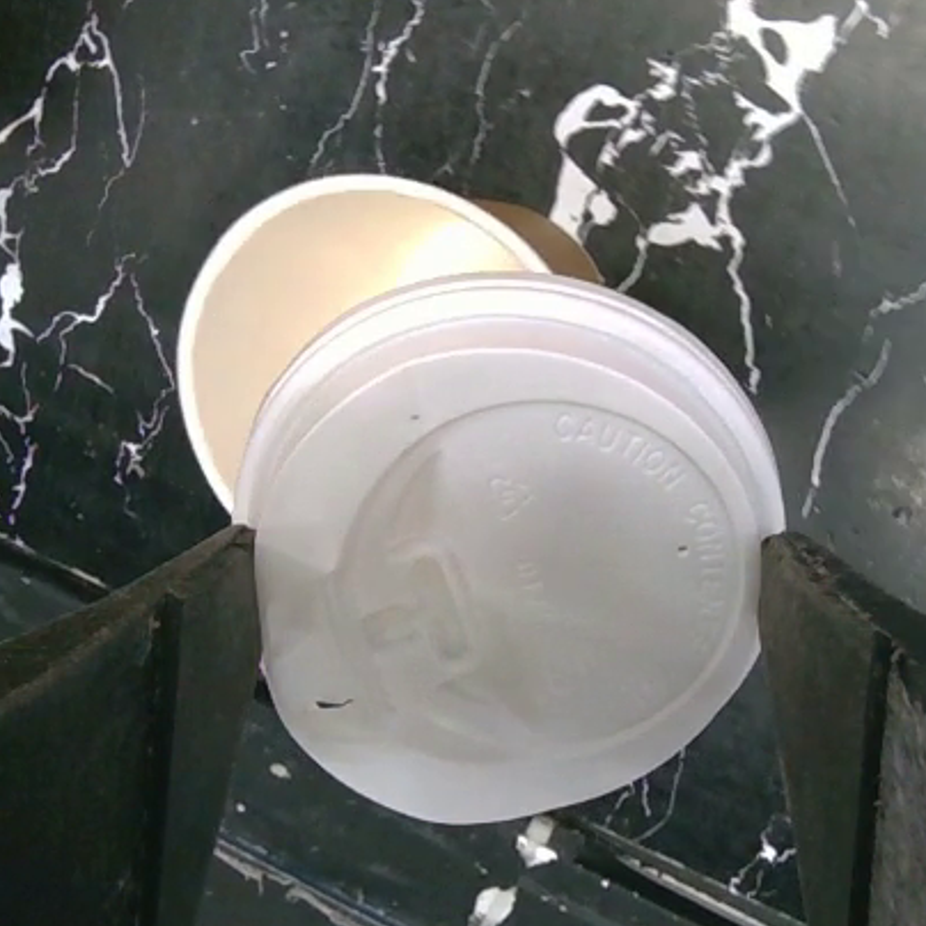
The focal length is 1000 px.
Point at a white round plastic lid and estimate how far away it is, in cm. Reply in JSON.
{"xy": [509, 503], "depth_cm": 14.1}
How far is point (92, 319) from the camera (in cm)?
31.3
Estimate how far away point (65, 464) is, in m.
0.332
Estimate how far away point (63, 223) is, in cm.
30.5
